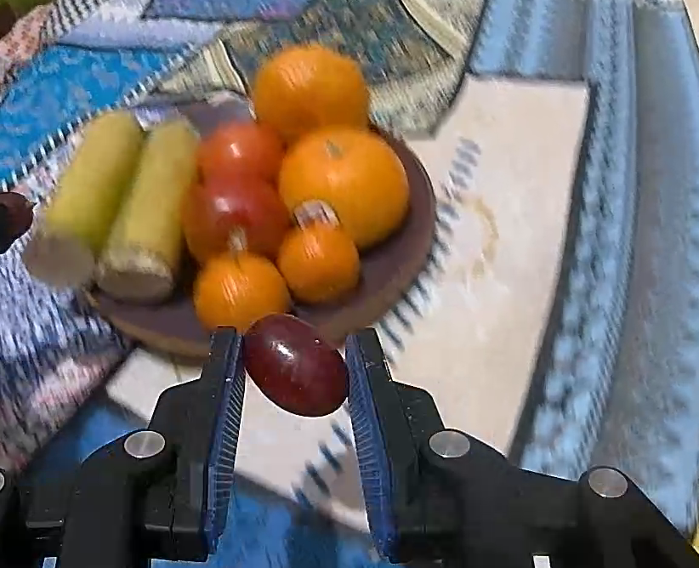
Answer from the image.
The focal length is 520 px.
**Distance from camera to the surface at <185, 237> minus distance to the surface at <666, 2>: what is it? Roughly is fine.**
-11 cm.

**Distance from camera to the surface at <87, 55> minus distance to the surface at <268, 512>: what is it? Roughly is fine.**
30 cm.

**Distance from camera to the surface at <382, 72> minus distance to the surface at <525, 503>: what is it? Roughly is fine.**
29 cm.

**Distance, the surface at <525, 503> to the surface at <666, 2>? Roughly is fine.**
46 cm.

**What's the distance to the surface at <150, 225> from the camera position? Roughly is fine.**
22 cm.

